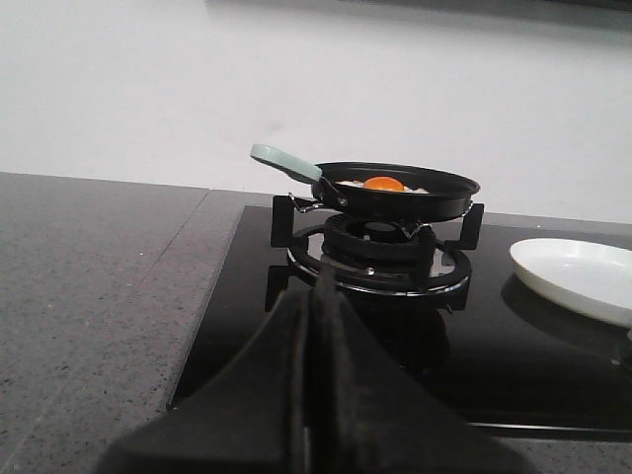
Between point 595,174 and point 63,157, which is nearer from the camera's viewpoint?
point 63,157

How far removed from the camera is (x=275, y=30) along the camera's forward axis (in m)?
0.67

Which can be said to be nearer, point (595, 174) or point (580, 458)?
point (580, 458)

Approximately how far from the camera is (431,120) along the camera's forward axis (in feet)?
2.36

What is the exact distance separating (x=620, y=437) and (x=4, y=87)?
783 millimetres

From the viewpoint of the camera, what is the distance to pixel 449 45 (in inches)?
27.20

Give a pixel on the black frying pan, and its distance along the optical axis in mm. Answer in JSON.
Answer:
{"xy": [395, 193], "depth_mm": 390}

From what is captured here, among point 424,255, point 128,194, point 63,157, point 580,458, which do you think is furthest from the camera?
point 63,157

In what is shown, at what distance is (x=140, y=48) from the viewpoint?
0.67m

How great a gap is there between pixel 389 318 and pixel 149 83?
0.50 meters

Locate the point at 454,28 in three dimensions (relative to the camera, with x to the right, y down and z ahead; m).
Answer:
(0.194, -0.263, 0.685)

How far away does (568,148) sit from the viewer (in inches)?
29.22

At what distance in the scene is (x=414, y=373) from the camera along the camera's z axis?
302mm

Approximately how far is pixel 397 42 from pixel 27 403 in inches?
24.04

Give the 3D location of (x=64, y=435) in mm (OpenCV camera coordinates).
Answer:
(-120, 105, 232)

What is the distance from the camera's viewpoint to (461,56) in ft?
2.28

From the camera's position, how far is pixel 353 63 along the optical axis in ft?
2.26

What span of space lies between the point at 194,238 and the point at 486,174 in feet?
1.51
